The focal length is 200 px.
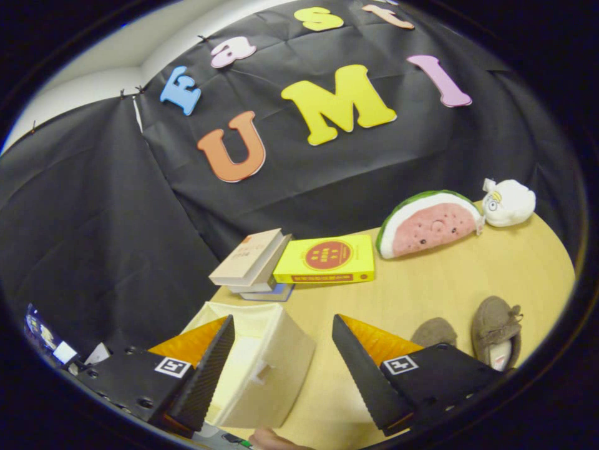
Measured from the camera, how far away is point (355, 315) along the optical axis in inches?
14.95

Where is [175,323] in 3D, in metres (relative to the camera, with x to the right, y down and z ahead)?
(-0.641, 0.588, 0.774)

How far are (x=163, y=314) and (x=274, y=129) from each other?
3.712ft

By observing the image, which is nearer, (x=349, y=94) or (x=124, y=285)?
(x=349, y=94)

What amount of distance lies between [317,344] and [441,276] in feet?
1.070

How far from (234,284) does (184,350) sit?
479 millimetres

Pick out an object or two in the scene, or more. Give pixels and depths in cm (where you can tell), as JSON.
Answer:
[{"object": "cream box", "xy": [264, 369], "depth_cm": 19.7}, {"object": "watermelon plush", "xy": [430, 224], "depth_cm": 42.5}, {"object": "yellow book", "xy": [327, 259], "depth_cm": 53.2}, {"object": "wooden worktop", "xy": [445, 287], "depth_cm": 32.9}, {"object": "white plush", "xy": [508, 203]}]

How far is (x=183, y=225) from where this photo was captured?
37.36 inches

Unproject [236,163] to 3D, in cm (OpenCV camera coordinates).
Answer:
(-27.7, -31.8, 83.3)

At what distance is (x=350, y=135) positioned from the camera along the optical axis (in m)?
0.665

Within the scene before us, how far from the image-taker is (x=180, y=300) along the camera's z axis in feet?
2.745

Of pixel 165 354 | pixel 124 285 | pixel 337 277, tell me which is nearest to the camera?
pixel 165 354

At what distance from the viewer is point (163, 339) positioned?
2.251ft

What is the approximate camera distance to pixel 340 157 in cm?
71.4

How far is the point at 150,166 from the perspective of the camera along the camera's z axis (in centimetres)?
85.9

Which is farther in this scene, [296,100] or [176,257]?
[176,257]

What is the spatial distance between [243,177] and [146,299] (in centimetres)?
85.4

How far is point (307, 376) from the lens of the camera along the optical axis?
264mm
